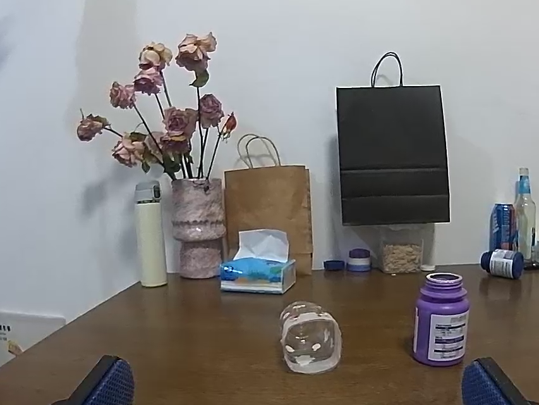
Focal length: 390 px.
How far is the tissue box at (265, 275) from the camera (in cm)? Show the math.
True size ≈ 14.9 cm
Opposite edges: (220, 274), (295, 276)
Size in the image = √((295 − 220)² + (276 − 274)²) = 75 px
Depth = focal length × true size / size in the image = 390 × 14.9 / 75 = 77.5 cm
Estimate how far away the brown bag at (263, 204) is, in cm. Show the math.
True size ≈ 20.9 cm
Opposite edges: (225, 207), (310, 202)
Size in the image = √((310 − 225)² + (207 − 202)²) = 85 px
Depth = focal length × true size / size in the image = 390 × 20.9 / 85 = 95.9 cm
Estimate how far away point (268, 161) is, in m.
0.970
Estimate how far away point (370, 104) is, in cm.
83.6
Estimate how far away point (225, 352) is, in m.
0.472
